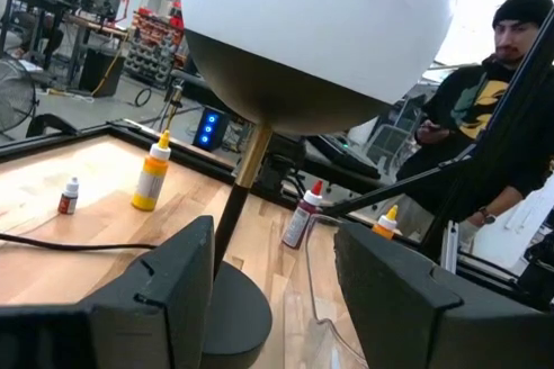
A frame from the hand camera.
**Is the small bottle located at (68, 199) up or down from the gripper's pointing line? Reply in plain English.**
For pointing at the small bottle located at (68, 199), the required vertical shift in gripper coordinates is down.

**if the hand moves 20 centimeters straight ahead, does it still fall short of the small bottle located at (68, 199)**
yes

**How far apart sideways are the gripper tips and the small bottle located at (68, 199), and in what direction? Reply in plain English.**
Seen from the wrist camera, the small bottle located at (68, 199) is offset from the fingertips by 24.6 centimeters left.

